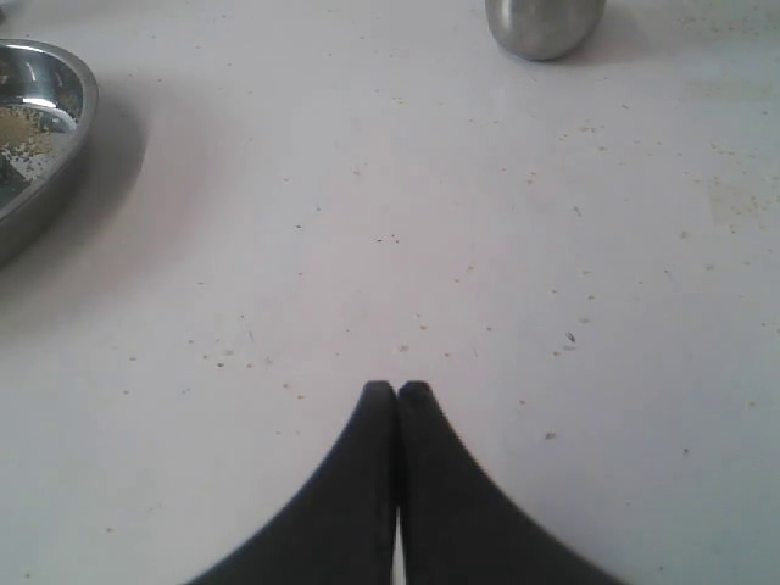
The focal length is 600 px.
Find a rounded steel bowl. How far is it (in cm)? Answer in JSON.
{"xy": [534, 29], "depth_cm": 33.6}
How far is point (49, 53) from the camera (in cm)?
33.8
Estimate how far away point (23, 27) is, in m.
0.464
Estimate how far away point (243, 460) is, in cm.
20.4
